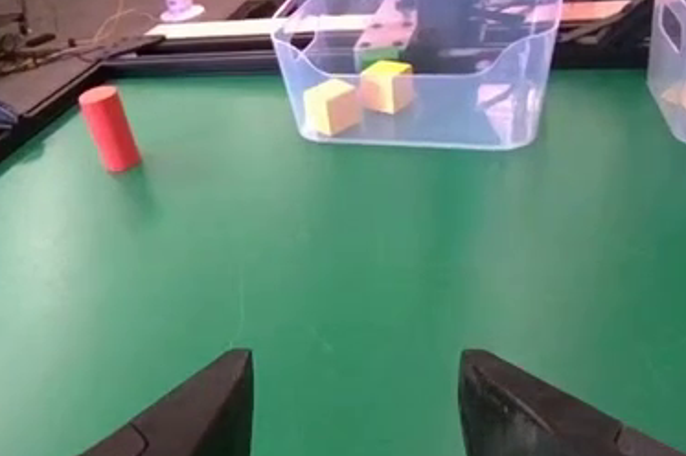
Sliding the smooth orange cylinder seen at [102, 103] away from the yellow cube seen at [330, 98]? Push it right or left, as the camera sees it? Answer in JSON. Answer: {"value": "left"}
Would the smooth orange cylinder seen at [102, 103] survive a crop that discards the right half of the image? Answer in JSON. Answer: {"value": "yes"}
